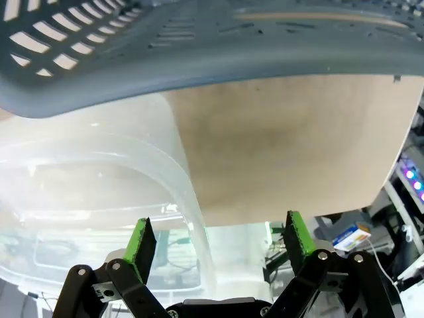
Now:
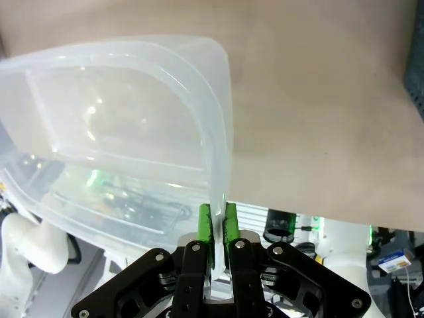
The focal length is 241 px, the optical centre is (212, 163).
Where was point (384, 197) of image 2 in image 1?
[217, 183]
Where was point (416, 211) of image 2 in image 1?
[298, 188]
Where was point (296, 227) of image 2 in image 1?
[170, 243]
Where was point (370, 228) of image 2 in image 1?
[264, 223]
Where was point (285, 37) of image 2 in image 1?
out of view
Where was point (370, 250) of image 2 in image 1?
[277, 251]
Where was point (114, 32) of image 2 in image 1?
out of view
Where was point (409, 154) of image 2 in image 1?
[204, 95]
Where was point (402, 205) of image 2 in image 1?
[262, 186]
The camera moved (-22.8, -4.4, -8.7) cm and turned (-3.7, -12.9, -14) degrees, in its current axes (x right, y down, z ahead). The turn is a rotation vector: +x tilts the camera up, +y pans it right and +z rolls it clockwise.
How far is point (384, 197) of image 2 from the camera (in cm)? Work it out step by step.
In image 1: (217, 183)
Lens distortion: too large to triangulate
Estimated depth ≈ 32.0 cm
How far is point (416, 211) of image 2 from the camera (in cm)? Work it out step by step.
In image 1: (298, 188)
Lens distortion: too large to triangulate
Estimated depth ≈ 31.5 cm
